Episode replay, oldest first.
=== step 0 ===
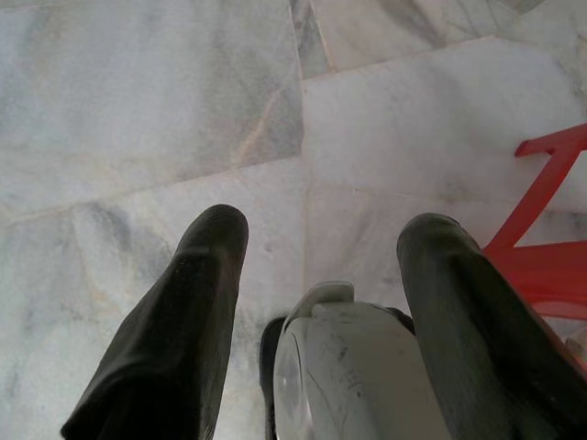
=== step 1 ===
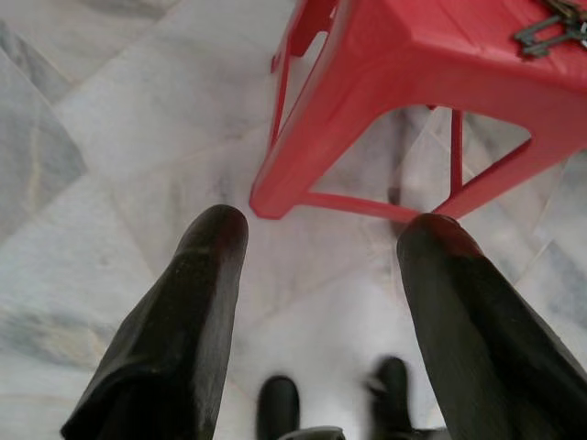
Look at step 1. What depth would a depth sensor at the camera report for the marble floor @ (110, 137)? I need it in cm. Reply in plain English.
Relative to the camera, the marble floor @ (110, 137) sits at a depth of 65.0 cm.
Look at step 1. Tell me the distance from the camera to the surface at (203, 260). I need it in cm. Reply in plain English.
The surface at (203, 260) appears at a camera distance of 7.1 cm.
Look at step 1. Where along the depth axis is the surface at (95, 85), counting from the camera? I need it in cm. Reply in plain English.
The z-distance from the camera to the surface at (95, 85) is 66.5 cm.
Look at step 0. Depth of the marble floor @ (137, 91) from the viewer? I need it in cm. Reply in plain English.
The range from the camera to the marble floor @ (137, 91) is 59.7 cm.
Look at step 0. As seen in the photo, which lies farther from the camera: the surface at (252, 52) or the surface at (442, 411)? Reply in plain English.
From the camera's viewpoint, the farther of the surface at (252, 52) and the surface at (442, 411) is the surface at (252, 52).
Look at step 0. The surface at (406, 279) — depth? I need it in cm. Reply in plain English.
The surface at (406, 279) sits 10.0 cm from the camera.
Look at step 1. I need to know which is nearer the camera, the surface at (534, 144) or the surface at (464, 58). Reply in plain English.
In the depth comparison of the surface at (534, 144) and the surface at (464, 58), the closer one is the surface at (464, 58).
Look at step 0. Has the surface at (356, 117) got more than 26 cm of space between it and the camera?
yes
